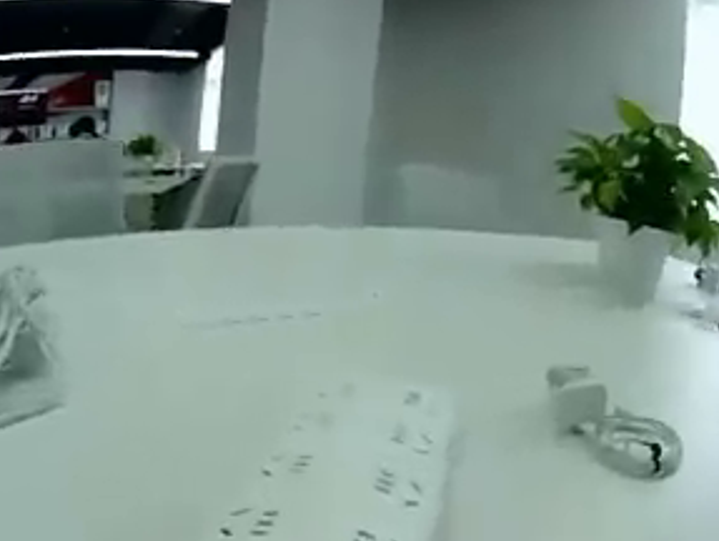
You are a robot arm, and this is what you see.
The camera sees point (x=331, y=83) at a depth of 303.0 centimetres.
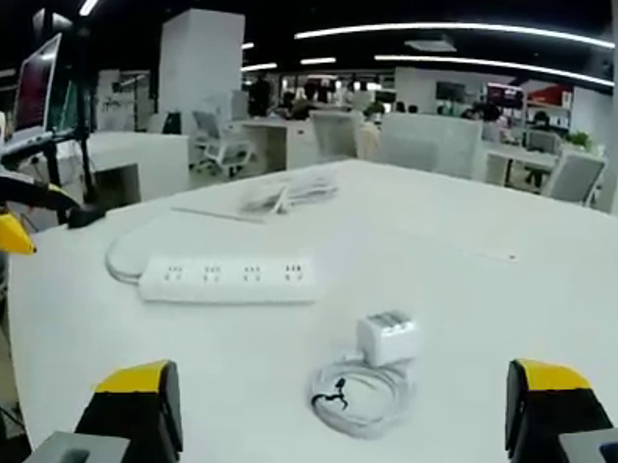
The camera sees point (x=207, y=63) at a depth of 456.2 centimetres.
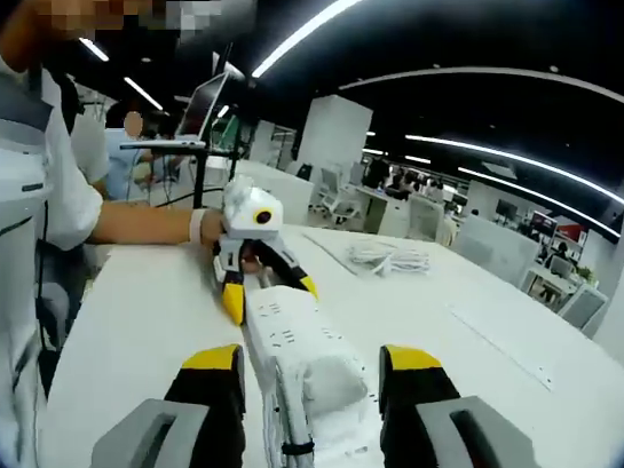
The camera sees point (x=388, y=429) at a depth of 6.1 centimetres.
